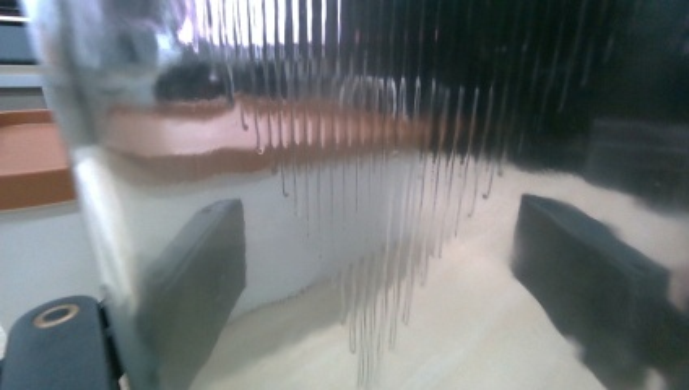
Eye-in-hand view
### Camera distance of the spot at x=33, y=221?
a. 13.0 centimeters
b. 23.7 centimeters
a.

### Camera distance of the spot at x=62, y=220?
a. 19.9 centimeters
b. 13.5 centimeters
b.

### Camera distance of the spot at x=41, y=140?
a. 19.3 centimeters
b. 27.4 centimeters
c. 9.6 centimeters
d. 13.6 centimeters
a.

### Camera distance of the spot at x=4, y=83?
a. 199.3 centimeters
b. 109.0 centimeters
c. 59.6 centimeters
b.

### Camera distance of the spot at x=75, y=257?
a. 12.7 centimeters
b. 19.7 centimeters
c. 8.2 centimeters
a.

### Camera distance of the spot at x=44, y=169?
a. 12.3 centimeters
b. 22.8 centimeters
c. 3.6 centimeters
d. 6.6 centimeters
a.

